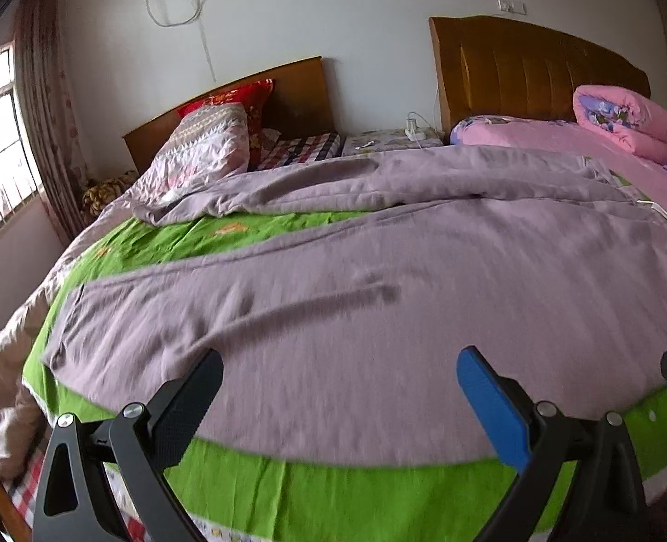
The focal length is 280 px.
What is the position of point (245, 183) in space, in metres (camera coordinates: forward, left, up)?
(0.465, 0.154, 0.152)

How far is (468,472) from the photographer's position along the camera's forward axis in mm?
108

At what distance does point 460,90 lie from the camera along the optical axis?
115.4 cm

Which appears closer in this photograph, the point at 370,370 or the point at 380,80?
the point at 370,370

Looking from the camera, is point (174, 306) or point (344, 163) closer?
point (174, 306)

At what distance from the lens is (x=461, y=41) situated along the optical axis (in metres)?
0.983

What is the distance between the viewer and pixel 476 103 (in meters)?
1.150

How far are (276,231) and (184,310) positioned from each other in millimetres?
140

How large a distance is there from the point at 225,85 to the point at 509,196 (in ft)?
5.579

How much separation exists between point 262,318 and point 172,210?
36.5cm

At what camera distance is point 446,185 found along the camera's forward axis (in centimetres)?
30.6

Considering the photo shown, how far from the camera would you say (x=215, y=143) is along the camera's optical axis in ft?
3.545

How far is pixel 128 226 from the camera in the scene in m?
0.472

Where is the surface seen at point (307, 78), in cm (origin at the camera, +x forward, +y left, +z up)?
(129.7, 14.9, 104.3)

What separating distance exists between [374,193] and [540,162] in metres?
0.330

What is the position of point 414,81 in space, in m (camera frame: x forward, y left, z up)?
(1.265, -0.438, 1.037)

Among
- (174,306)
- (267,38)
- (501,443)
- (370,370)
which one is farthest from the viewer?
(267,38)

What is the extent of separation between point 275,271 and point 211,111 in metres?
1.306

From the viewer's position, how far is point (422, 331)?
0.605 ft

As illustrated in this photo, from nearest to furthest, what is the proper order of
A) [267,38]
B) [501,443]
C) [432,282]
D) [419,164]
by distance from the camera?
[501,443] → [432,282] → [419,164] → [267,38]

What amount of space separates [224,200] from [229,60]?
1.489 metres

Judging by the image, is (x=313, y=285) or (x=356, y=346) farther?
(x=313, y=285)

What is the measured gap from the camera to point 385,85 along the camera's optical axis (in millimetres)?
1309
